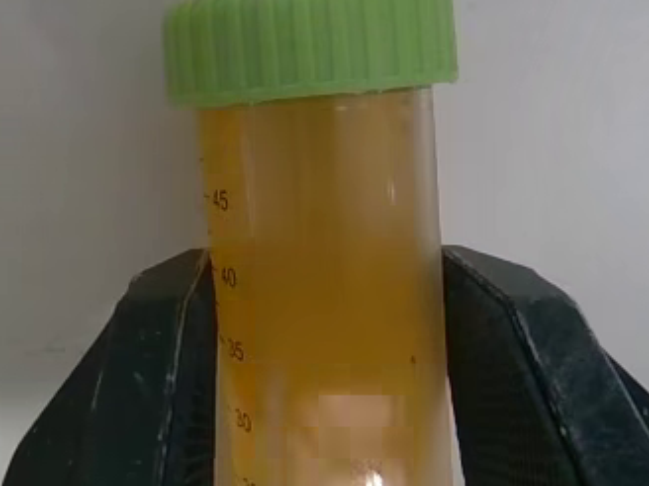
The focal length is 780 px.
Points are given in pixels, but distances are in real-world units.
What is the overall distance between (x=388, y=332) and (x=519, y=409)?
2.2 cm

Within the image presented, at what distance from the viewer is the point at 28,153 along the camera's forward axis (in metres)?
0.10

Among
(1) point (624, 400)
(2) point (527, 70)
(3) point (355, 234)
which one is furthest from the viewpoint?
(2) point (527, 70)

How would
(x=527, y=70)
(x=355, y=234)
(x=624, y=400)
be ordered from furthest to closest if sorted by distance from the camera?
(x=527, y=70) → (x=355, y=234) → (x=624, y=400)

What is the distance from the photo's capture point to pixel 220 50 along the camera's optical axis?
0.283 ft

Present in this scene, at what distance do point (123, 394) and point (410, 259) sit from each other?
0.04 meters

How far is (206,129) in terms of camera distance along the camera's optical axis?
9.6 centimetres

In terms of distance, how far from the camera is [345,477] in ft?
0.32

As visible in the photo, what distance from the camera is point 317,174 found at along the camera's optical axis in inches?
3.54

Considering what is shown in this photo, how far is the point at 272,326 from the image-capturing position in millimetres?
94

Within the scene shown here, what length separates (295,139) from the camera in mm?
89

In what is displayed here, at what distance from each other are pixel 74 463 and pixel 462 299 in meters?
0.05

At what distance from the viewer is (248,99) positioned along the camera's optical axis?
0.284ft

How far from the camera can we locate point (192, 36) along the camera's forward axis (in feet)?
0.29

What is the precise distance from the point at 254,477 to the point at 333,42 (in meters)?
0.06

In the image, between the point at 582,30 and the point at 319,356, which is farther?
the point at 582,30

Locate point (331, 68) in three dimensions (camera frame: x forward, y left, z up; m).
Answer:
(0.085, -0.001, 0.019)

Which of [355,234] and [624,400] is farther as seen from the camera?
[355,234]

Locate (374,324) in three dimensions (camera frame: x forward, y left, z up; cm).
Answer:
(9.4, -0.6, -1.0)

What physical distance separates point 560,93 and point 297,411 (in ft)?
0.20

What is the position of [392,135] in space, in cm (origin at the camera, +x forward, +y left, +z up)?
(9.2, -0.8, 1.3)

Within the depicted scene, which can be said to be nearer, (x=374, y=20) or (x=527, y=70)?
(x=374, y=20)
